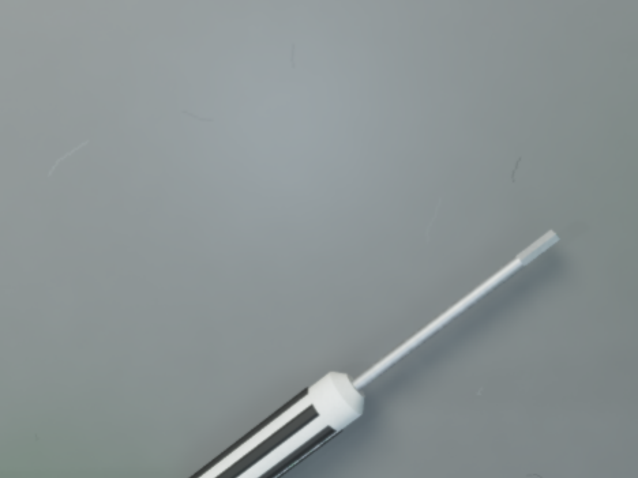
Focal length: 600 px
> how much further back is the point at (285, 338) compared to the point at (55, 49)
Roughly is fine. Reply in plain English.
From the viewpoint, the point at (285, 338) is farther than the point at (55, 49) by approximately 2 centimeters.
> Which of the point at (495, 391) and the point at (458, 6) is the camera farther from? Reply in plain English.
In this photo, of the point at (495, 391) and the point at (458, 6), the more distant one is the point at (495, 391).
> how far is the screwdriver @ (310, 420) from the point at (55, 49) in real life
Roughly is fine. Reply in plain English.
The point at (55, 49) and the screwdriver @ (310, 420) sit about 10 centimeters from each other.
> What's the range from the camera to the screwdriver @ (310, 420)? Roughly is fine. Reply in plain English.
The estimated depth of the screwdriver @ (310, 420) from the camera is 14 centimeters.
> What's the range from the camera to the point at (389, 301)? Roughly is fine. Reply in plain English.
Along the camera's viewing axis, the point at (389, 301) is 15 centimeters out.
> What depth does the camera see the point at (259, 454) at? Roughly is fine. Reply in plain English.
The distance between the lens and the point at (259, 454) is 15 centimeters.
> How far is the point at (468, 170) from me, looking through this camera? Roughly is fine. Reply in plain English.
Seen from the camera, the point at (468, 170) lies at a depth of 14 centimeters.
